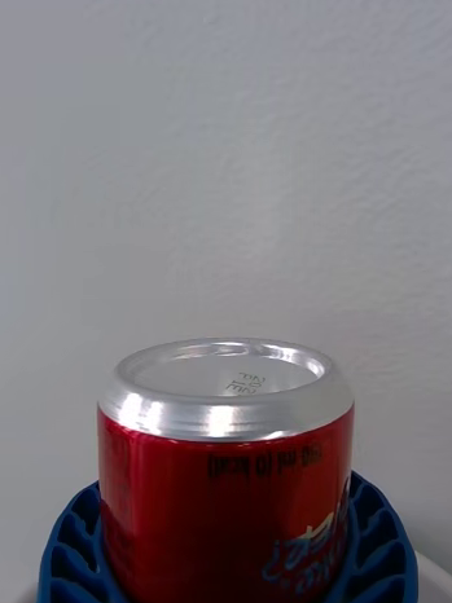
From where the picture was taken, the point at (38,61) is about 20cm away.
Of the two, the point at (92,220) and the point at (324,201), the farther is the point at (92,220).
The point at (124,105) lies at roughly 19cm from the camera.
